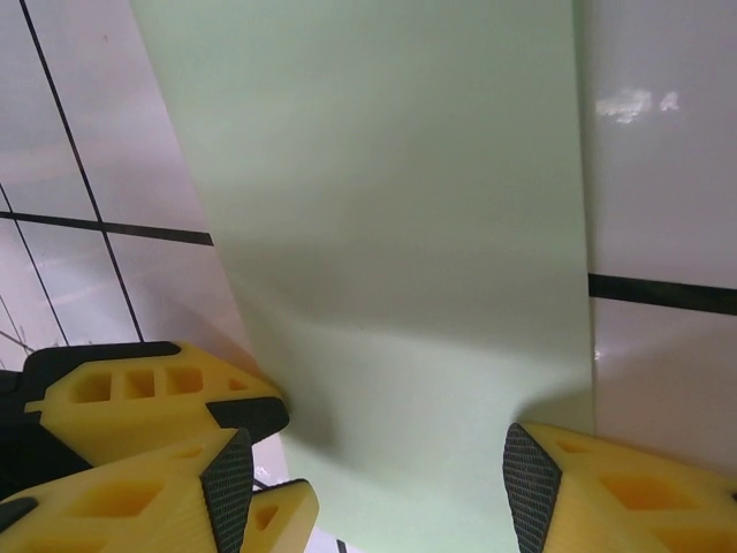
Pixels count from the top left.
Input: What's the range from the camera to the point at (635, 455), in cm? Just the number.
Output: 7.3
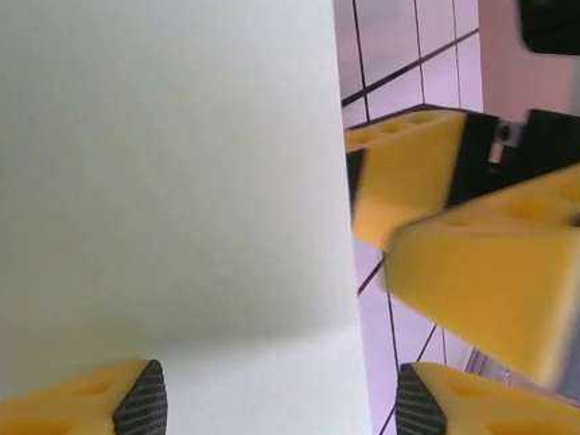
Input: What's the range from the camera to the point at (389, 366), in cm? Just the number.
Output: 33.8
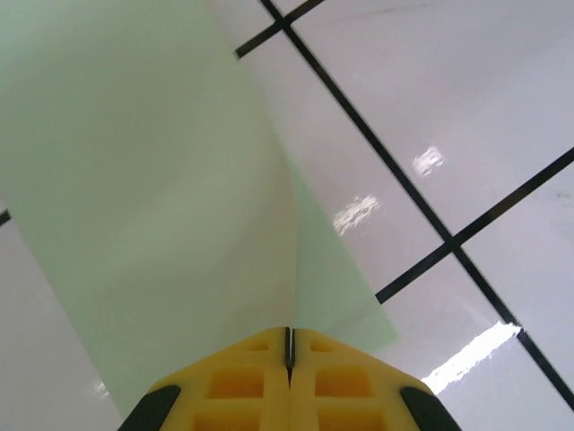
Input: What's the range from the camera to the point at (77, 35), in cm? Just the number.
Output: 13.2
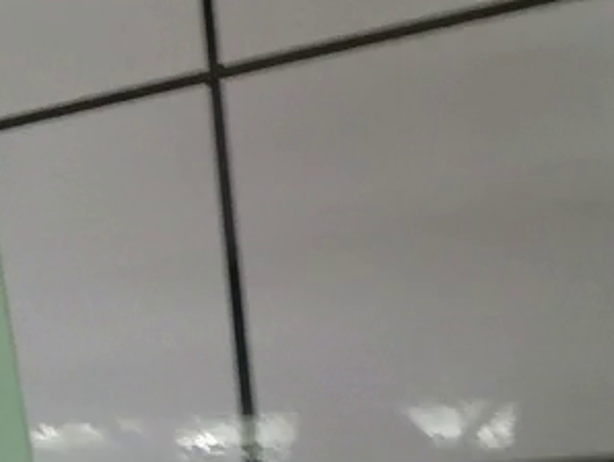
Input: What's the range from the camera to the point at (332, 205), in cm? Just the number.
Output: 19.0
